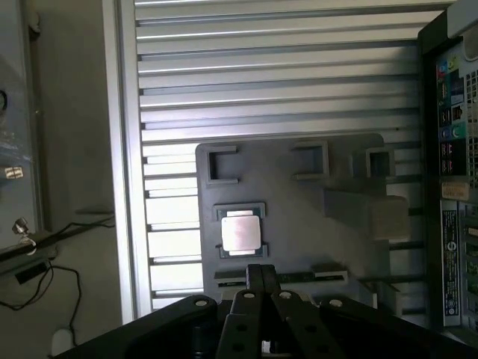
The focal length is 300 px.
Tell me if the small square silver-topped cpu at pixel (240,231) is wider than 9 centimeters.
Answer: No
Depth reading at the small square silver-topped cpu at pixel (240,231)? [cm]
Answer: Depth: 31.8 centimeters.
